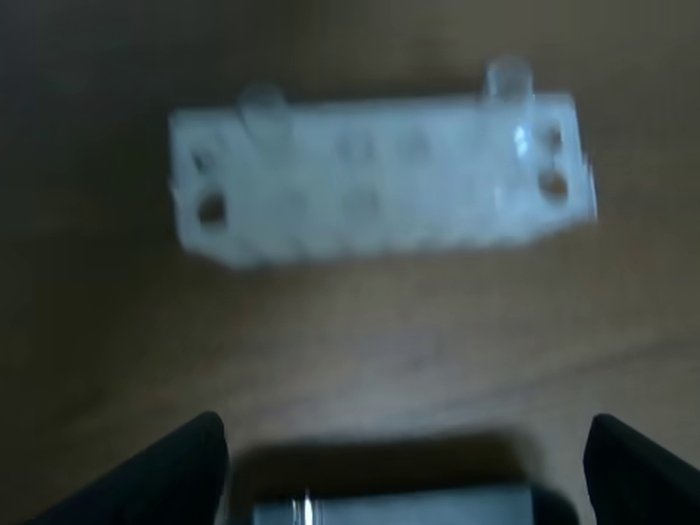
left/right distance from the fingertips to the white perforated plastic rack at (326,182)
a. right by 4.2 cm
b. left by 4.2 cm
b
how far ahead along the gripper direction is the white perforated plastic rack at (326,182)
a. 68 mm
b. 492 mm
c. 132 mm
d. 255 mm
c
